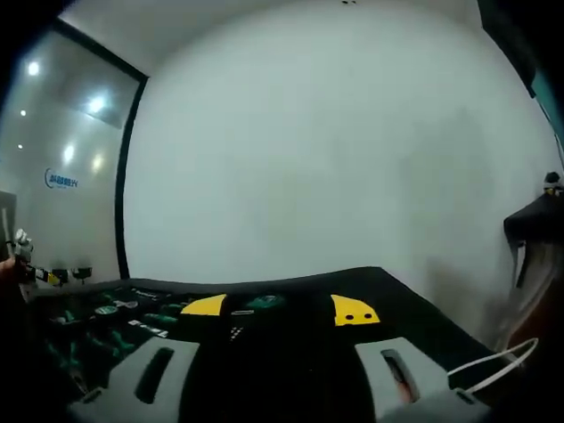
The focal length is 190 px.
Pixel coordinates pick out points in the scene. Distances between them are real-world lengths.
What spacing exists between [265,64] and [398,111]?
1.997ft

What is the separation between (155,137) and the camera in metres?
0.824

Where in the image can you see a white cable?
[502,374]

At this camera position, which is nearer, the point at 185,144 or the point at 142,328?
the point at 142,328

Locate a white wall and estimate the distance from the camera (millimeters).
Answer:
(310, 158), 591 millimeters

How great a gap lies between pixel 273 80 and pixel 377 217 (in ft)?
2.174

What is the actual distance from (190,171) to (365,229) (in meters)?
0.705

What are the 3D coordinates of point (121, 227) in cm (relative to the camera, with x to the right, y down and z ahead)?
(-96.7, 9.7, 83.4)

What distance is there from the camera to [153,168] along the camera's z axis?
79.9 centimetres

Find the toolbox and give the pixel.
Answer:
(104, 318)

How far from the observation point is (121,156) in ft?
2.858

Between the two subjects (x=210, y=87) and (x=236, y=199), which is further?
(x=210, y=87)

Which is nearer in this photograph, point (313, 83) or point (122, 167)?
point (313, 83)

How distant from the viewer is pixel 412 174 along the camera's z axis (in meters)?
0.494

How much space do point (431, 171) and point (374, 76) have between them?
427mm

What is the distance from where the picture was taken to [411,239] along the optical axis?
48.6cm

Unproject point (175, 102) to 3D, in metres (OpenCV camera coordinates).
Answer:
(-0.591, -0.609, 0.806)

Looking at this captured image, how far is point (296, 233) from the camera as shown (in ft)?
1.932

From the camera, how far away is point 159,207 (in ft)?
2.510

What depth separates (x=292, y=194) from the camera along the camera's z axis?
1.966 ft
